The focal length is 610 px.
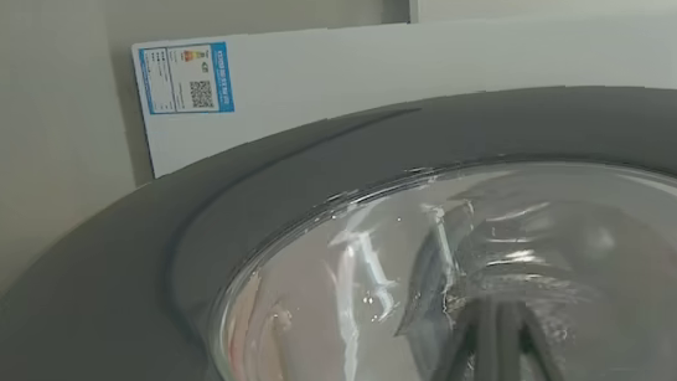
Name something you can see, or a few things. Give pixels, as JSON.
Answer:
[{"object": "machine", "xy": [561, 58]}]

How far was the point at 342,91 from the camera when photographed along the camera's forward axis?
1.842 ft

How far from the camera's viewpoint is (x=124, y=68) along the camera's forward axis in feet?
2.362

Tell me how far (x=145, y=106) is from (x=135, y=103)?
0.066 m

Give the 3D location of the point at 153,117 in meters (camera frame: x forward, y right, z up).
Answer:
(0.665, -0.174, 0.069)

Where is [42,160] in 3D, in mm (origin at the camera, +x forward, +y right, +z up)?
(652, -269, 25)

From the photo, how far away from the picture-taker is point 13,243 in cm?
61.2

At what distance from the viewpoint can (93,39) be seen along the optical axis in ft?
2.330

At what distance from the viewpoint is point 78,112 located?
2.259 ft

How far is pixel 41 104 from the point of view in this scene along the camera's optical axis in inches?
25.76

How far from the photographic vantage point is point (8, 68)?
62.4 cm

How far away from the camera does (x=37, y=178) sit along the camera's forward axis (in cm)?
64.5
